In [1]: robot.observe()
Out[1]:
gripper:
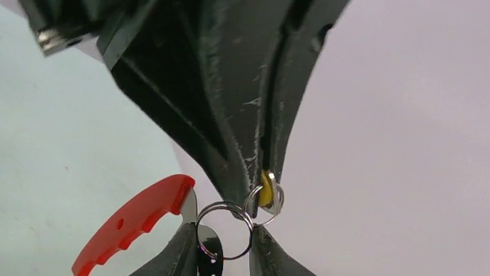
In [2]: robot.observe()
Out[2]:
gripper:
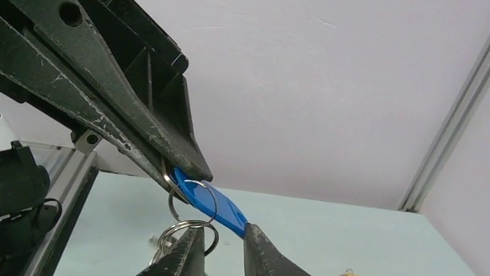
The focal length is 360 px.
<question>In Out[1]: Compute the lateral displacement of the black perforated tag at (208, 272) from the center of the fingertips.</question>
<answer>Left: 0.006 m</answer>
